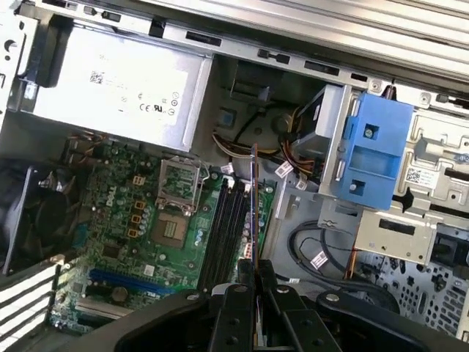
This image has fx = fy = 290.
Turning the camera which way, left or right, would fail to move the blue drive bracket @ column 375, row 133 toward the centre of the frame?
Left.
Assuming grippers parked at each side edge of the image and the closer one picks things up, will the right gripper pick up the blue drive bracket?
Yes.
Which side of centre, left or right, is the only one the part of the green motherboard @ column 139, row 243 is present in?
Left.
